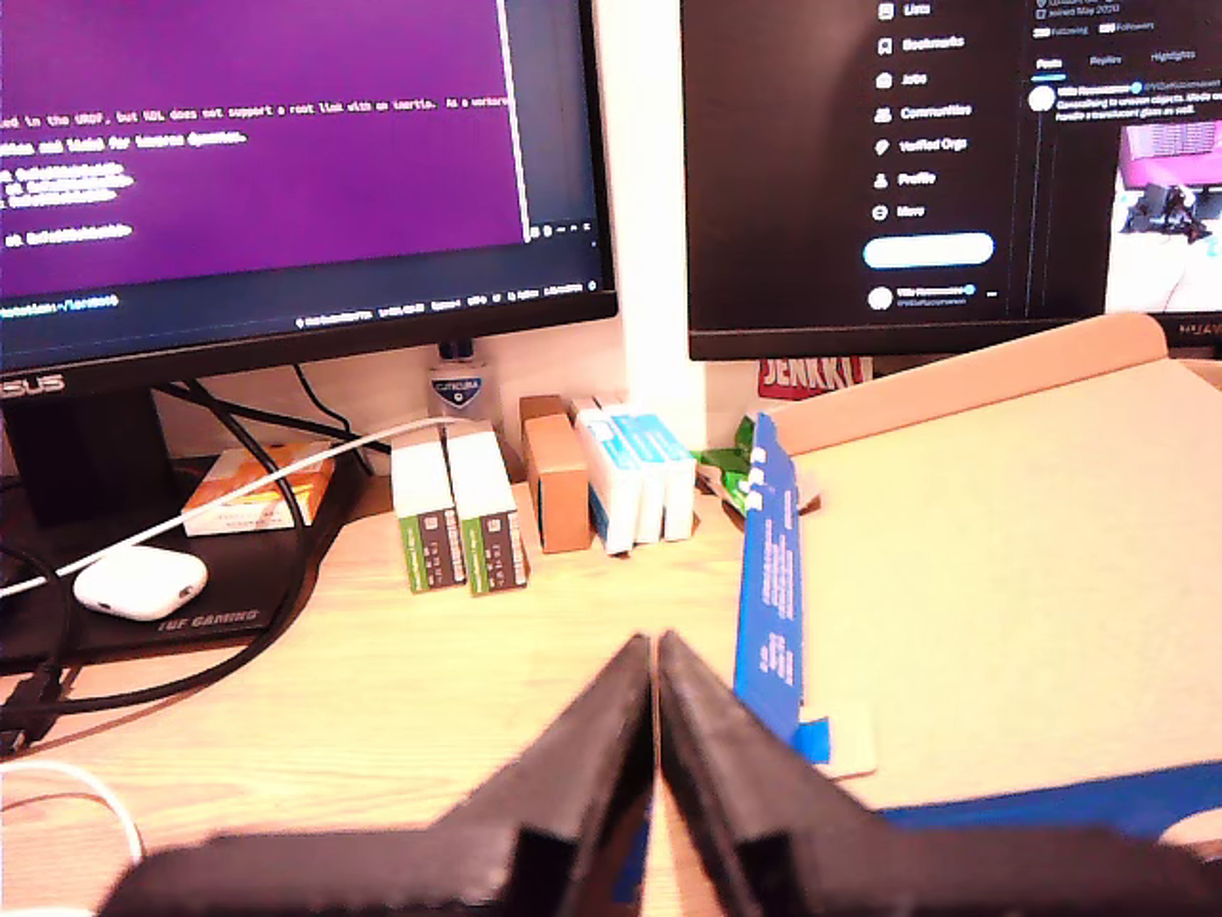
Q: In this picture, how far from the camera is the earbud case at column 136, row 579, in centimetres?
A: 45.1 cm
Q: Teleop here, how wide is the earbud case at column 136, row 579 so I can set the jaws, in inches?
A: 2.4 in
